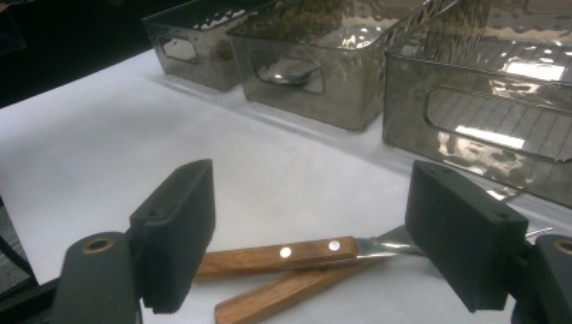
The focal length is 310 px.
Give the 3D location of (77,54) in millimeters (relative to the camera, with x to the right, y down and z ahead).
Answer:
(-371, -191, 537)

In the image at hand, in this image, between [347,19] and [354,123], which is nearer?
[354,123]

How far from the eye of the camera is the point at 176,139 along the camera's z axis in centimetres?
31.0

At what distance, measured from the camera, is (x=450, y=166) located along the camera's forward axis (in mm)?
221

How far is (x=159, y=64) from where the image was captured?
19.00 inches

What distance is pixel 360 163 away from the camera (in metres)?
0.24

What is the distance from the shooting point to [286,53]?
0.26m

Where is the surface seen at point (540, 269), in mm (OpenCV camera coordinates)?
(48, 20, 58)

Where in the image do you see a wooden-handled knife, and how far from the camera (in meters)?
(279, 256), 0.168 meters

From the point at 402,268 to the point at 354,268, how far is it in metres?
0.03

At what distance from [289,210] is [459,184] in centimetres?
14.6

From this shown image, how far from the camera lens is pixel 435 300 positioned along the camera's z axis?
15.7cm

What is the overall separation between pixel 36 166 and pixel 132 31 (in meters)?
0.38

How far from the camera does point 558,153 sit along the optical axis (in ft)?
0.70

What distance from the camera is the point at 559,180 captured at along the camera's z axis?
17.6cm

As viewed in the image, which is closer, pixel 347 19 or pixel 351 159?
pixel 351 159

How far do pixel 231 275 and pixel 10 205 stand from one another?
0.23 meters

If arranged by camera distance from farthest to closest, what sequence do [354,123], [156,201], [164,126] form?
[164,126], [354,123], [156,201]
